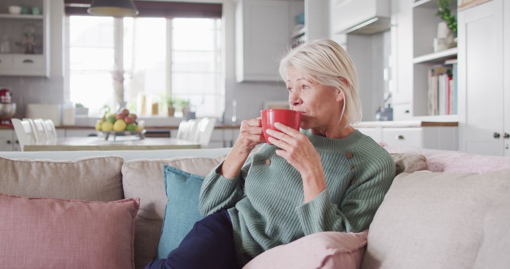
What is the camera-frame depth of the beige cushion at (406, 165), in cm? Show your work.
Edge pixels: (395, 164), (425, 159)
True span across the view: about 9.0 cm
Span in the image = sqrt((425 - 395)^2 + (164 - 159)^2) = 30 px
Focal length: about 480 px
Depth = focal length * true span / span in the image = 480 * 9.0 / 30 = 144.0 cm
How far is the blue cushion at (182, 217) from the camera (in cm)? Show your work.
Edge pixels: (171, 166), (164, 258)
True span across the view: about 29.5 cm
Span in the image = sqrt((171 - 164)^2 + (258 - 166)^2) = 92 px
Depth = focal length * true span / span in the image = 480 * 29.5 / 92 = 153.9 cm
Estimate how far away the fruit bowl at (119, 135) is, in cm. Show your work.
Edge pixels: (98, 136), (144, 134)
True span across the view: about 34.5 cm
Span in the image = sqrt((144 - 98)^2 + (136 - 134)^2) = 46 px
Depth = focal length * true span / span in the image = 480 * 34.5 / 46 = 360.0 cm
